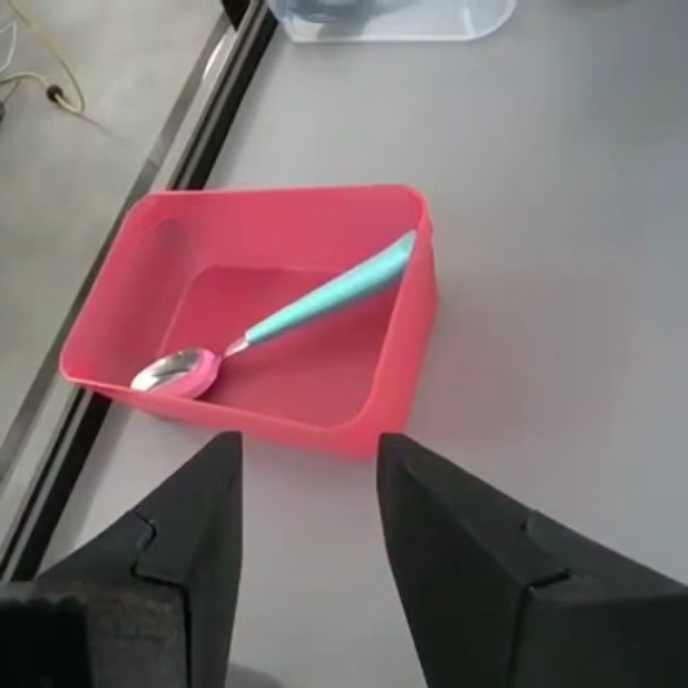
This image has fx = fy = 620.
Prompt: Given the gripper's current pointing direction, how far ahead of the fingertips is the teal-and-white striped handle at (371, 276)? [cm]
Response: 20.7 cm

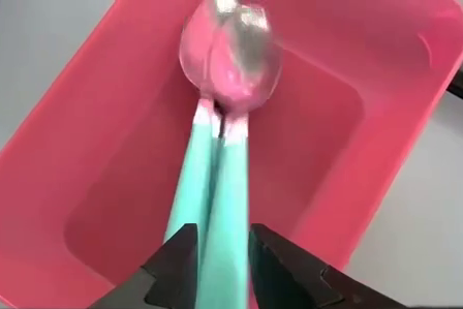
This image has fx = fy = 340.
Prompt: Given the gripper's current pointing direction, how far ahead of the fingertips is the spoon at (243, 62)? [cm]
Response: 7.5 cm

